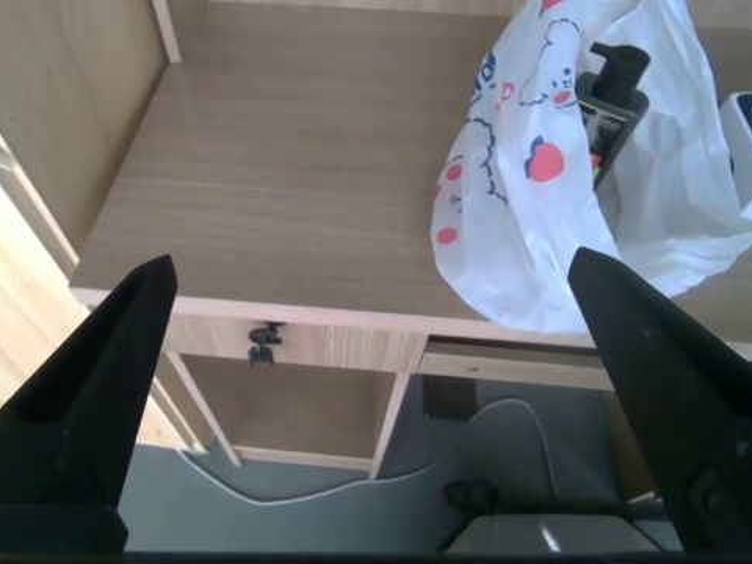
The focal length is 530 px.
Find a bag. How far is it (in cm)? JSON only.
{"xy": [527, 190], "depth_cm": 35.9}
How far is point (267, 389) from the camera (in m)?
1.045
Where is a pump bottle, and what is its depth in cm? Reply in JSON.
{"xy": [610, 94], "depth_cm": 43.2}
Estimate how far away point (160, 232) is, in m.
0.485
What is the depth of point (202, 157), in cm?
54.2
